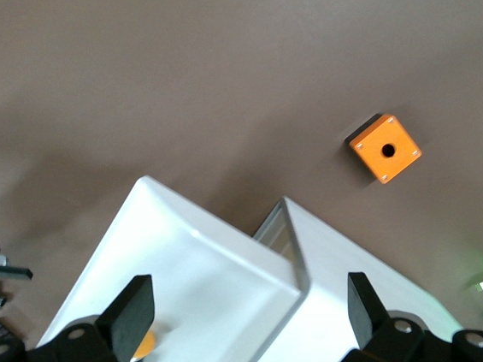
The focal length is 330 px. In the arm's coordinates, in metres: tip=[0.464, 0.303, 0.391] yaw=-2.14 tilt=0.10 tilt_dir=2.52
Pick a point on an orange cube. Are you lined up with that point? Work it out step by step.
Orange cube: pixel (385, 149)
Where the gripper would land: (264, 143)
Gap right in the image ~ 0.184 m
Gap up in the image ~ -0.001 m
Image right, in the arm's axes = (cos(yaw), sin(yaw)) = (cos(-2.14), sin(-2.14)) = (-0.539, -0.842)
Image up, in the arm's axes = (-sin(yaw), cos(yaw)) = (0.842, -0.539)
Move = gap right * image right + gap up * image up = 0.184 * (-0.539, -0.842) + (-0.001) * (0.842, -0.539) = (-0.100, -0.154) m
Goal = tip + move = (0.464, 0.303) + (-0.100, -0.154) = (0.364, 0.149) m
Distance to move = sqrt((-0.100)**2 + (-0.154)**2) = 0.184 m
Lined up (within 0.02 m)? 0.184 >= 0.02, so no
